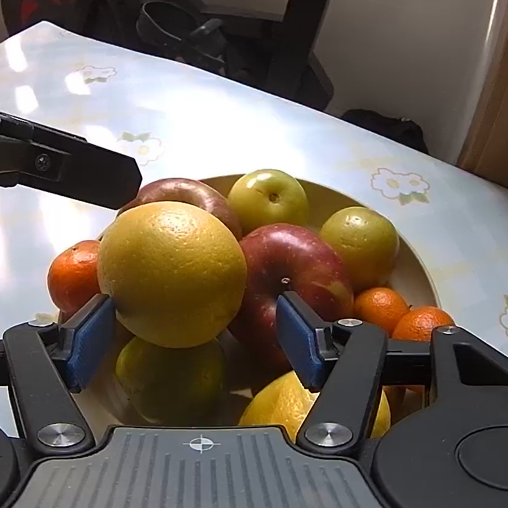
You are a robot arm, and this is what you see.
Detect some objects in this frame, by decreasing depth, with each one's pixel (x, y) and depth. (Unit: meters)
- red apple: [198, 194]; 0.231 m
- yellow lemon: [367, 243]; 0.221 m
- round fruit plate: [105, 404]; 0.201 m
- red apple: [280, 257]; 0.189 m
- yellow lemon: [284, 402]; 0.158 m
- yellow lemon: [175, 275]; 0.148 m

